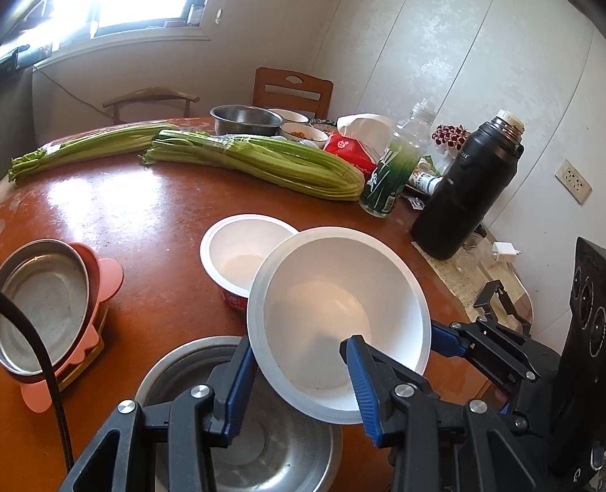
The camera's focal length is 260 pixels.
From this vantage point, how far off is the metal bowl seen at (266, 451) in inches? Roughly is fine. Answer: 6
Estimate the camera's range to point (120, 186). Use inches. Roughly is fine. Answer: 13
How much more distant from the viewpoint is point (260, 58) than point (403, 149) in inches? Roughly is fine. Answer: 28
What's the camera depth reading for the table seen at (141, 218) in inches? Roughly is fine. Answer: 12
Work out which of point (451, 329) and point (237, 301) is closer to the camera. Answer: point (451, 329)
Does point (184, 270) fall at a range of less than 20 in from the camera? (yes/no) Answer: yes
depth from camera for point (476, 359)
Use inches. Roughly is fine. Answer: 5
